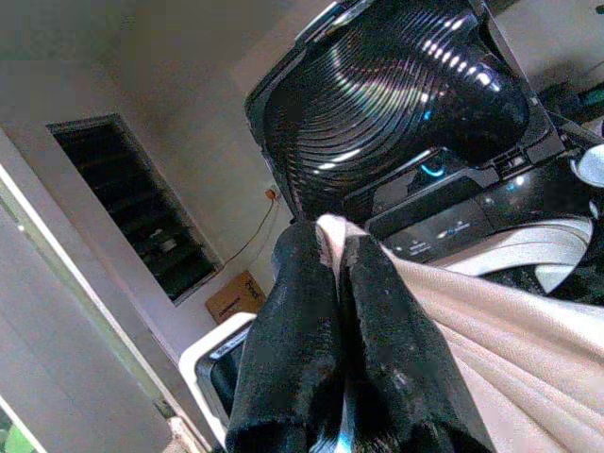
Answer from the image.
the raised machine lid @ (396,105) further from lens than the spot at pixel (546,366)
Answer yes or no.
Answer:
yes
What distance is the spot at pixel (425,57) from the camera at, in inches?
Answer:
24.5 inches
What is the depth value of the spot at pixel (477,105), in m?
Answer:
0.595 metres
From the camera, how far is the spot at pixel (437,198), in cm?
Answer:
65.3 centimetres
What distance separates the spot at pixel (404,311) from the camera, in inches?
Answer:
2.5 inches
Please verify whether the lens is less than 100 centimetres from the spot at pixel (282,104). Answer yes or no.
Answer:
yes
